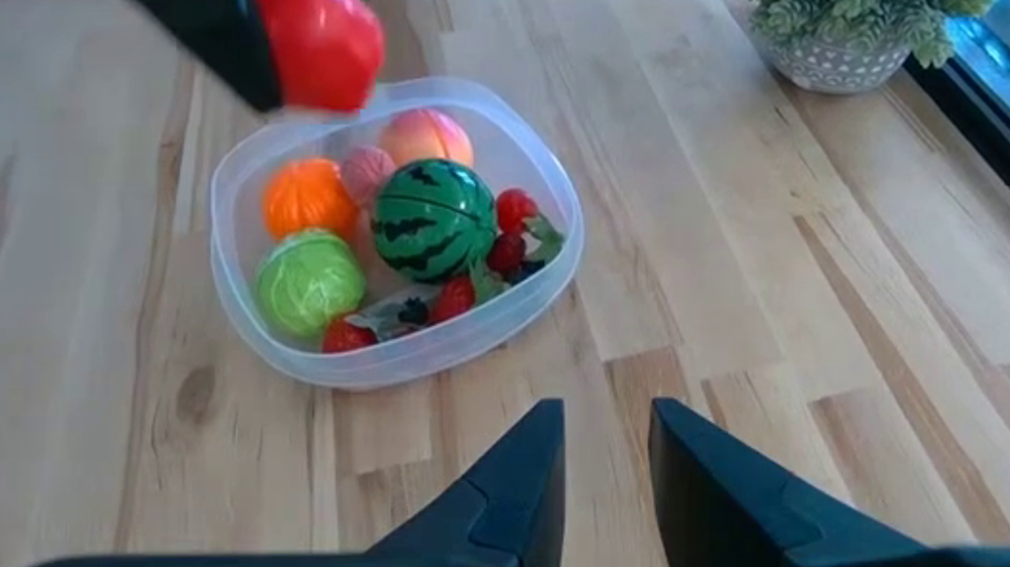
Would the claim 'the striped green melon sits to the left of the bushy green plant from the camera's view' be accurate? Answer: yes
Would the striped green melon have to shift right in the image to move horizontally toward the bushy green plant? Answer: yes
